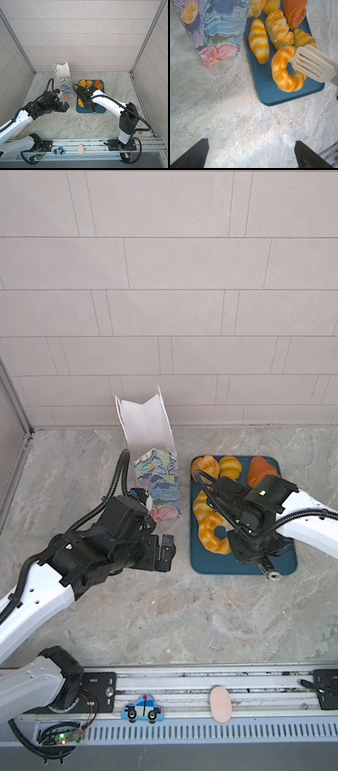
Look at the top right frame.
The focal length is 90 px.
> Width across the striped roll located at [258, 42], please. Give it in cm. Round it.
About 6 cm.
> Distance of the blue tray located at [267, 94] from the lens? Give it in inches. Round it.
About 12 in.
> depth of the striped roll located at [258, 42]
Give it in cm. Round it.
About 27 cm.
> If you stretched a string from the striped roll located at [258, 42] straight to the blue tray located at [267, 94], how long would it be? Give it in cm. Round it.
About 15 cm.
